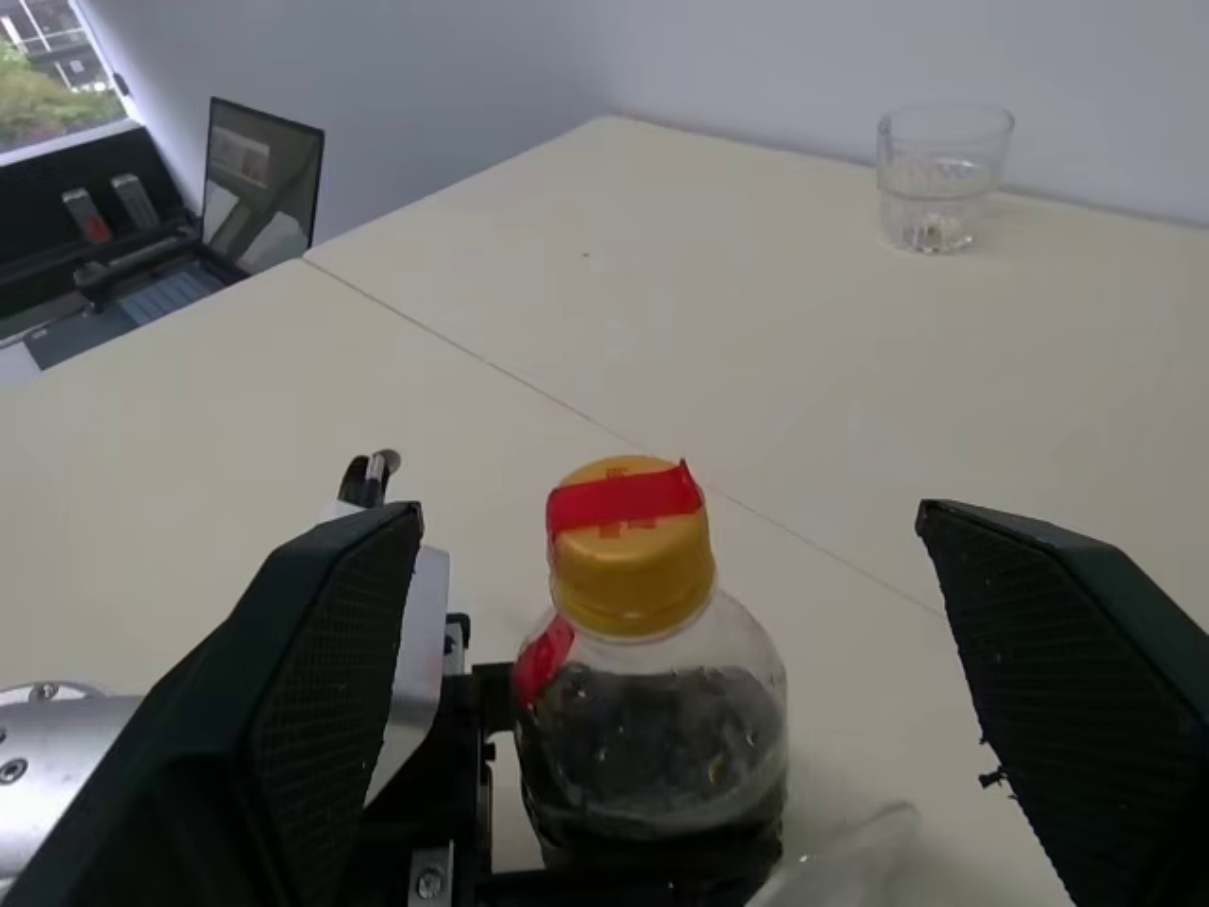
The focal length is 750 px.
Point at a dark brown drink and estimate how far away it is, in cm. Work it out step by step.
Location: (654, 749)
Endpoints: (635, 455), (658, 840)
Apparent span = √((658 − 635)² + (840 − 455)²) = 386 px
True span ≈ 7.7 cm
Depth = focal length × true span / apparent span = 750 × 7.7 / 386 = 15.0 cm
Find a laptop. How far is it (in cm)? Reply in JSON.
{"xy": [257, 180], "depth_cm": 99.3}
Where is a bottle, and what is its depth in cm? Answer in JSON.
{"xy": [643, 700], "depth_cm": 13.9}
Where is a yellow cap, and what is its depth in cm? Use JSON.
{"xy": [631, 539], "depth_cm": 12.2}
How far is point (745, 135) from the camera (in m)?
0.72
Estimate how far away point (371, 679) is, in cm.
8.3
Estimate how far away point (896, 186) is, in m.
0.51
